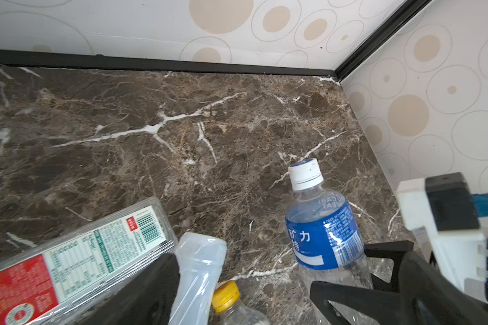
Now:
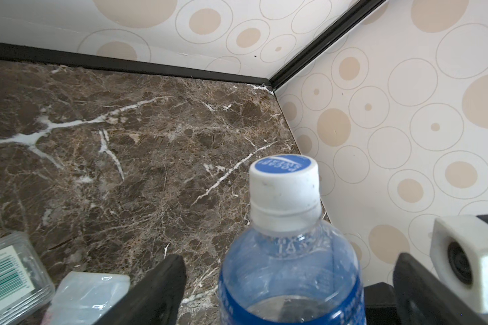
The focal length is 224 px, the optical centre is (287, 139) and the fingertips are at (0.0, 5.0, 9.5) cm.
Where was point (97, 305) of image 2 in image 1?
[206, 260]
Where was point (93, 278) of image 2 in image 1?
[202, 238]
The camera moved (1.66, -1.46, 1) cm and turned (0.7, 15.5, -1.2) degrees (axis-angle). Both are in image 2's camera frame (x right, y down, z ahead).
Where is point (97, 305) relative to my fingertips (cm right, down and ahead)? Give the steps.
Match in image 1: (206, 260)
Lens distortion: small, but non-square pixels can throw off triangulation
Estimated depth: about 19.9 cm
Right of the camera: about -16.9 cm
Down from the camera: about 13.9 cm
From the fingertips = (right, down, depth) - fingertips = (-16.9, 13.9, 19.9) - (0.0, 5.0, 9.5) = (-16.9, 8.9, 10.4) cm
Between the fingers? no
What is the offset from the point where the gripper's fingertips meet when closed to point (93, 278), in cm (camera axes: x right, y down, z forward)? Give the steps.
Match in image 1: (202, 238)
Lens distortion: small
With the camera's turn undone = (202, 238) rotated by (-0.7, -15.5, 1.2) degrees = (119, 255)
Parallax in x = 119 - 93 = 26 px
Pixels from centre = 119 - 287 = -168 px
Depth = (focal length * move right - pixels from centre * move ahead) / parallax = (224 * 1.66 - (-168) * 1) / 26 = (371.84 - (-168)) / 26 = 539.84 / 26 = 20.8 cm
Right of the camera: about -18.1 cm
Down from the camera: about 12.1 cm
From the fingertips = (right, down, depth) - fingertips = (-18.1, 12.1, 20.8) - (0.0, 5.0, 9.5) = (-18.1, 7.1, 11.3) cm
Between the fingers? no
